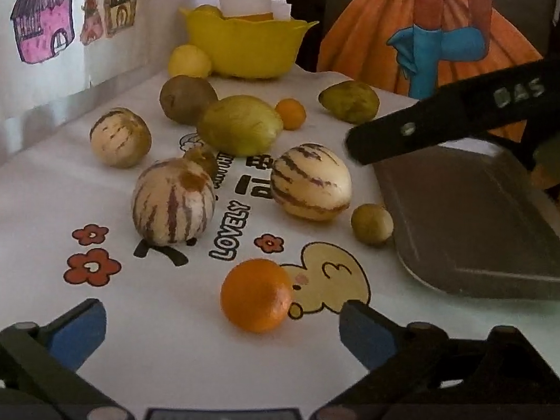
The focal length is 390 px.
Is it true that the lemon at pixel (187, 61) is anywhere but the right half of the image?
yes
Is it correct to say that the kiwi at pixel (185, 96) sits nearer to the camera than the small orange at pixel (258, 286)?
no
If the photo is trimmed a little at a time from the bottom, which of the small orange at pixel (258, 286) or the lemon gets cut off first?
the small orange
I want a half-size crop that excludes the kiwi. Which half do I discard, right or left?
left
